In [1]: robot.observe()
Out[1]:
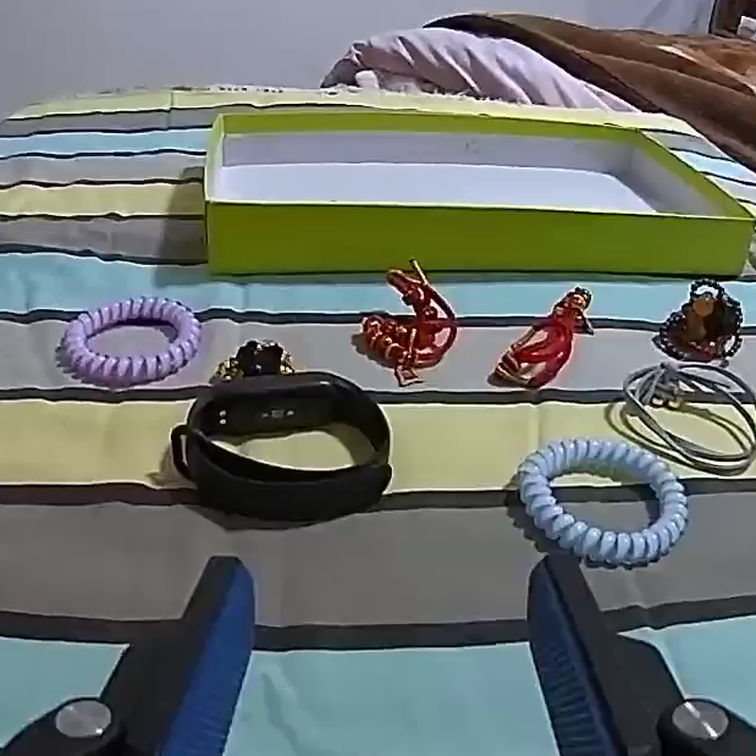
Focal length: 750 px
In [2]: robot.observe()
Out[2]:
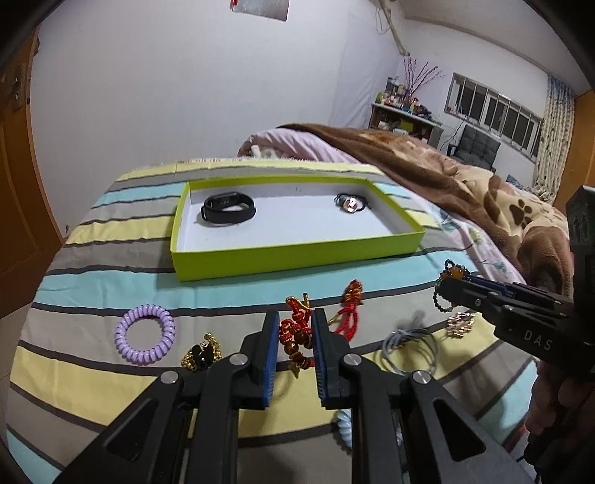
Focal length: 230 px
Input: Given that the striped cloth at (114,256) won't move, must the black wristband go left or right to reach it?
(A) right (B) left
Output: (B)
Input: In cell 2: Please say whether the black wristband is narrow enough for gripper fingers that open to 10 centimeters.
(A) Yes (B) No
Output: (A)
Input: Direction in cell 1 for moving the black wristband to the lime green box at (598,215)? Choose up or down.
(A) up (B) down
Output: (A)
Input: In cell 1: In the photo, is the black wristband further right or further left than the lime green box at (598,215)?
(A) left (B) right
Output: (A)
